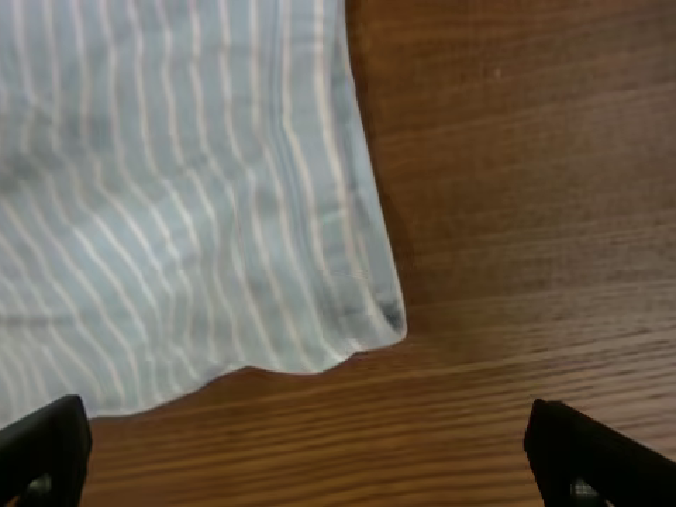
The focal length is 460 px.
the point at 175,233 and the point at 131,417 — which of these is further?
the point at 131,417

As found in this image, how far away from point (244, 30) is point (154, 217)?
7.5 cm

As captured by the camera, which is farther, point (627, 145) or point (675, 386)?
point (675, 386)

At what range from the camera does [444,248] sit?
0.174 m

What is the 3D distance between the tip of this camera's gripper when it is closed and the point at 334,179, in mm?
94

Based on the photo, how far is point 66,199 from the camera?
17.0 cm

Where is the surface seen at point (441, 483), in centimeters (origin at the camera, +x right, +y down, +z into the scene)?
(4.6, 10.4, 20.7)

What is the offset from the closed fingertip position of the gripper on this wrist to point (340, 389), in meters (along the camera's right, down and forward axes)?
(0.005, 0.023, 0.098)

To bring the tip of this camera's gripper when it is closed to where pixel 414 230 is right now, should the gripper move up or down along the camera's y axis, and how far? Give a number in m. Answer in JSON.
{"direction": "up", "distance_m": 0.043}

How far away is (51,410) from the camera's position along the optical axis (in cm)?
8.1

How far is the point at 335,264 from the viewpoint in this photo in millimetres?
176

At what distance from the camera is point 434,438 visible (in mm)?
200

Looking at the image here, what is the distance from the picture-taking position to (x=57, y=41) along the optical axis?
15.3 cm

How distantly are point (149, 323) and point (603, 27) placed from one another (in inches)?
7.72

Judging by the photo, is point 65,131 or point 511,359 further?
point 511,359

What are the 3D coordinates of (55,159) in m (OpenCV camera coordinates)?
(-0.106, -0.035, 0.165)

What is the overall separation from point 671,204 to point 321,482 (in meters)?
0.181

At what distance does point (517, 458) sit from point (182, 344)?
0.502 ft

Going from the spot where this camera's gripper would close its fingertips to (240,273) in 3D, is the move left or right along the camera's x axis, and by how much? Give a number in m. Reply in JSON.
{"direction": "left", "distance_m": 0.034}

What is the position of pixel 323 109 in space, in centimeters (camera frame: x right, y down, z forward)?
(-0.5, -5.0, 15.9)

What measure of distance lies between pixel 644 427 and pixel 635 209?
9.6cm

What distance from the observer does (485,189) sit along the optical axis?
0.167 m

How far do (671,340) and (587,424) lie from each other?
13.6cm

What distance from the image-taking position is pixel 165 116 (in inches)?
6.30

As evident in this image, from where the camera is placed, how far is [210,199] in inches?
6.66
